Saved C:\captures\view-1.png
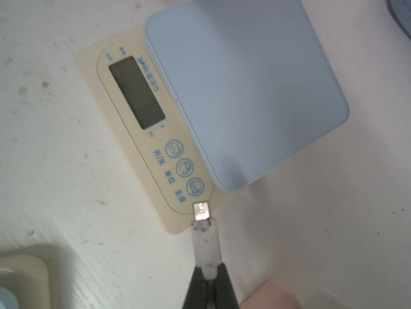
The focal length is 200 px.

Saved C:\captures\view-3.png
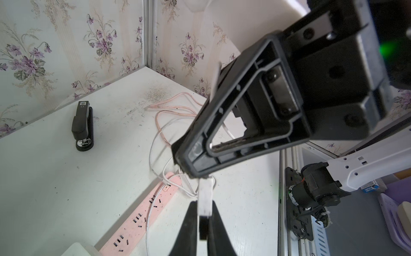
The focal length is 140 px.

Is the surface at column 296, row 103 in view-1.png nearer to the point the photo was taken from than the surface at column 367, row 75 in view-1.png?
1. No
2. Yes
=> 2
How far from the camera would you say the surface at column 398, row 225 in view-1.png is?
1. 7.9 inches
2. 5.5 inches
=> 1
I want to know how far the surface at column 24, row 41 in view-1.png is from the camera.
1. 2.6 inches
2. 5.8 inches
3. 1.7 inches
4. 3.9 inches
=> 2
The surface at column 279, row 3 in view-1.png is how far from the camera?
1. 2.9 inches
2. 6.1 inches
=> 2
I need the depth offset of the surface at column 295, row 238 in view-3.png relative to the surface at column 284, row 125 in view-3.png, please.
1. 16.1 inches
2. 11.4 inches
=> 2
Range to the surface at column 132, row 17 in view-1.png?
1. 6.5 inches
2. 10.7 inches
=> 1
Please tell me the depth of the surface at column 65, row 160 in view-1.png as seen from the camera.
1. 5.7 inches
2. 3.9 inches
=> 1
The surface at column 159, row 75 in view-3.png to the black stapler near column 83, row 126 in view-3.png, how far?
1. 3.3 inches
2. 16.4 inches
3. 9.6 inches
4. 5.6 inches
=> 2
